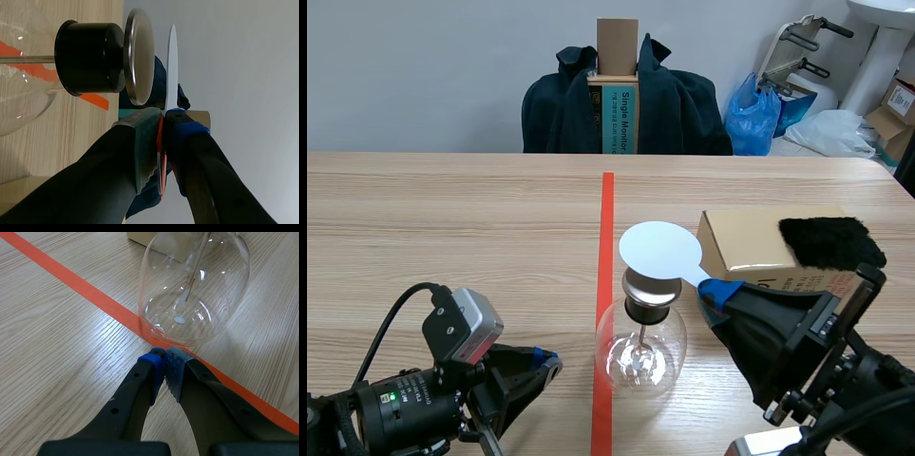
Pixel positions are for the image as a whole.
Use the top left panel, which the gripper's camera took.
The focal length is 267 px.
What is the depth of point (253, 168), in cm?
145.1
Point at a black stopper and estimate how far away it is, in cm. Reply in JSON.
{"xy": [89, 58], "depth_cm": 12.4}
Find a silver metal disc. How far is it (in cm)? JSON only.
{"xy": [140, 55], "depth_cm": 13.6}
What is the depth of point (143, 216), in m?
1.76
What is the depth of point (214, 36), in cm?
104.6
